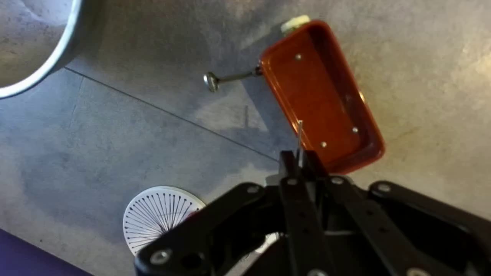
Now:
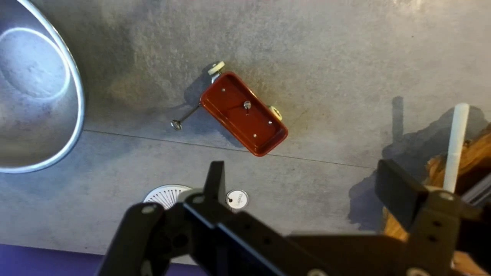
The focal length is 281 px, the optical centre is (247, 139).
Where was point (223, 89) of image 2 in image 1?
[298, 56]
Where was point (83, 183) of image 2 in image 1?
[64, 151]
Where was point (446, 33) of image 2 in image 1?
out of view
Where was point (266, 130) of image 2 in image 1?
[344, 140]
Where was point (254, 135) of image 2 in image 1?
[323, 143]
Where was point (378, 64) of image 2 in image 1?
out of view
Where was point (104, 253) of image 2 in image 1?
[61, 256]
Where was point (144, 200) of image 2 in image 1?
[133, 198]
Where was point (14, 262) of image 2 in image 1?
out of view
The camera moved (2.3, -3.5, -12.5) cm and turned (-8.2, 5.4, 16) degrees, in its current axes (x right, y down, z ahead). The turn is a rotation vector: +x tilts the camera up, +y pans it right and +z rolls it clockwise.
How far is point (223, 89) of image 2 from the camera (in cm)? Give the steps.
Same point in image 1: (298, 56)
Lens distortion: small
With the camera's turn undone = (298, 56) rotated by (8.2, -5.4, -16) degrees = (242, 4)
Parallax in y = 4 - 89 = -85 px
Pixels from centre = 4 - 139 = -135 px
Depth = (focal length * move down - pixels from centre * move ahead) / parallax = (281 * (-3.5) - (-135) * (-12.5)) / (-85) = (-983.5 - 1687.5) / (-85) = -2671 / (-85) = 31.4 cm
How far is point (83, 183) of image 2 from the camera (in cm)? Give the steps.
Same point in image 1: (64, 151)
Lens distortion: small
With the camera's turn undone = (64, 151) rotated by (8.2, -5.4, -16) degrees = (32, 168)
Parallax in x = 32 - 83 = -51 px
Pixels from centre = 32 - 247 = -215 px
Depth = (focal length * move right - pixels from centre * move ahead) / parallax = (281 * 2.3 - (-215) * (-12.5)) / (-51) = (646.3 - 2687.5) / (-51) = -2041.2 / (-51) = 40.0 cm
